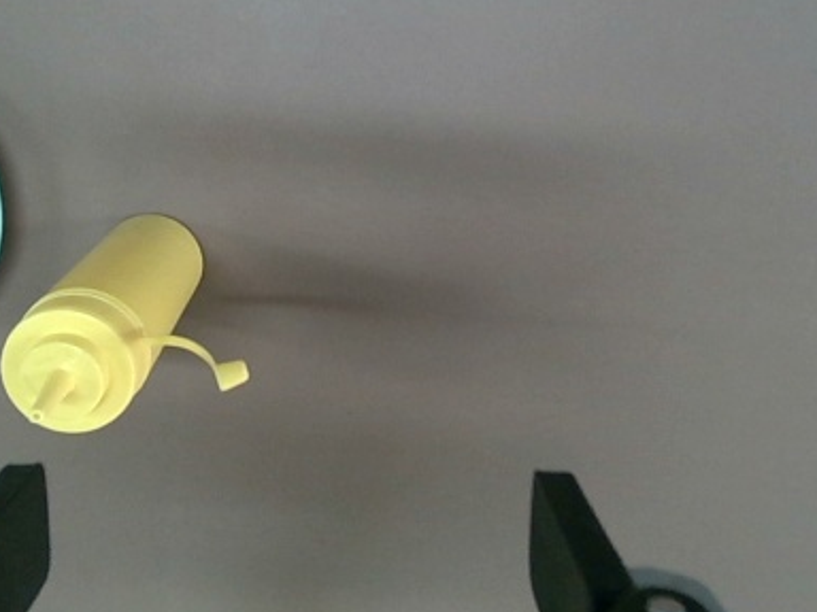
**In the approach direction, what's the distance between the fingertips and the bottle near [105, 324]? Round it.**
roughly 20 centimeters

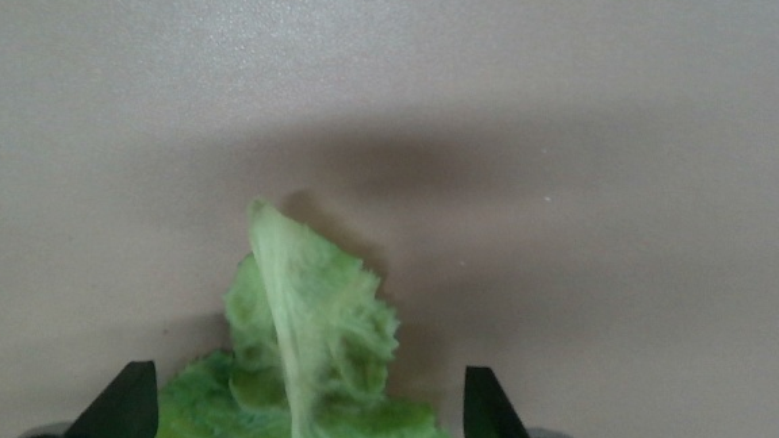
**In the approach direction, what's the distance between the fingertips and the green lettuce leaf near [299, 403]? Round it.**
roughly 1 centimeter

